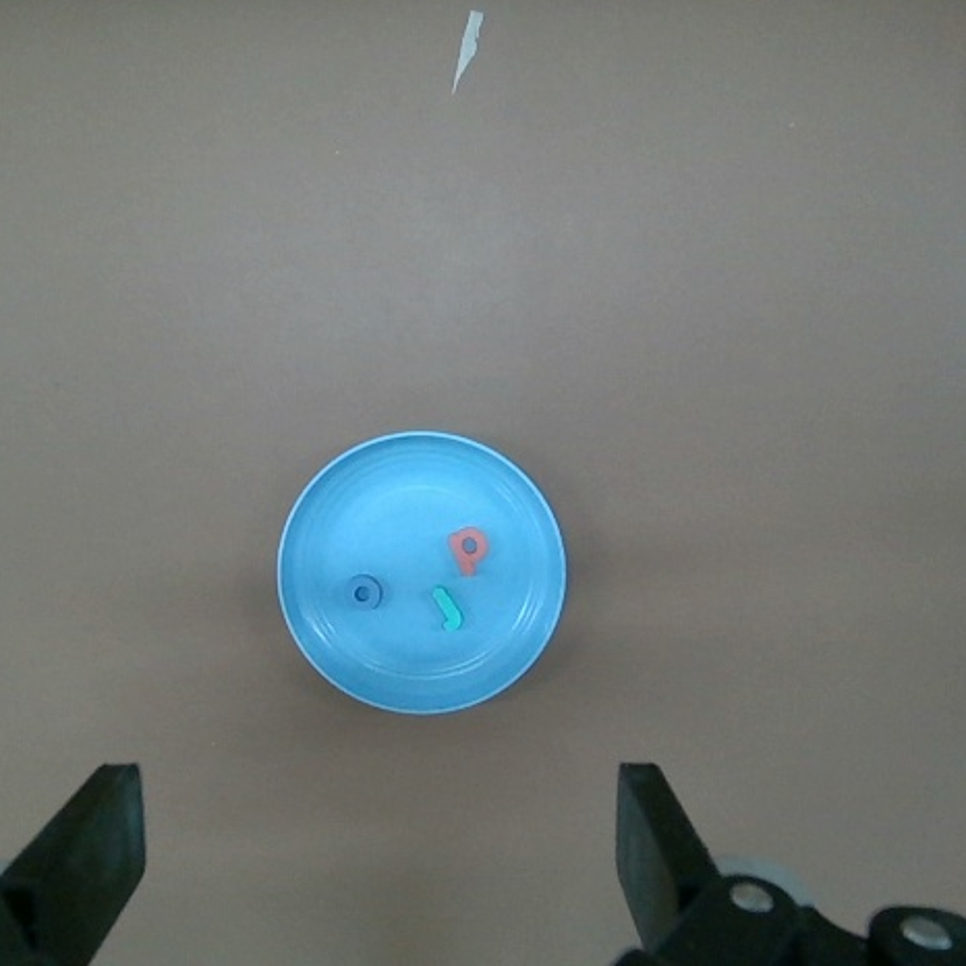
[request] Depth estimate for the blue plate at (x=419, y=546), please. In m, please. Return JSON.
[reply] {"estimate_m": 0.568}
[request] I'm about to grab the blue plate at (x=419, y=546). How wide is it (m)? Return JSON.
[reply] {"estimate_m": 0.197}
